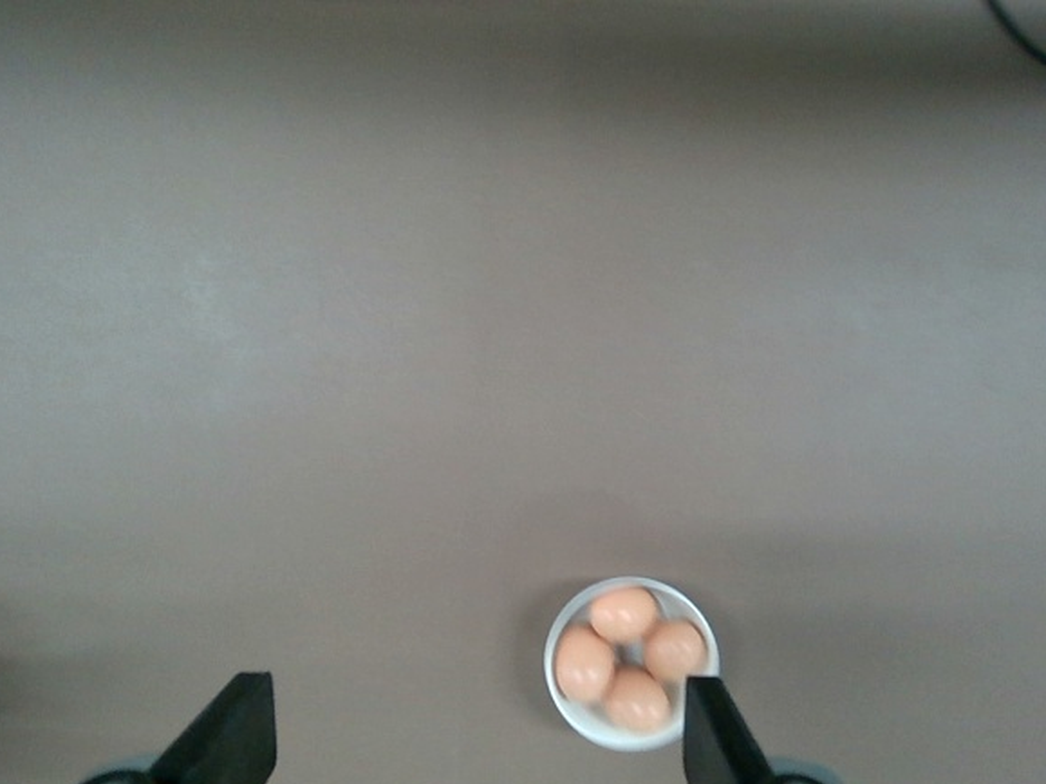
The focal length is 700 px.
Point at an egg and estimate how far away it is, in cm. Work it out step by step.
Pixel: (625, 613)
Opposite edges: (589, 615), (658, 615)
Size in the image = 658 - 589 = 69 px
Actual size ≈ 5.0 cm
Distance from the camera = focal length · actual size / size in the image = 700 · 5.0 / 69 = 50.7 cm
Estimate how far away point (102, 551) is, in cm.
51.6
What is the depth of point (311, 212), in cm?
50.7
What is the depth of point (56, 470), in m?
0.513
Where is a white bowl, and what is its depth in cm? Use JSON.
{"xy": [586, 718], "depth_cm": 48.8}
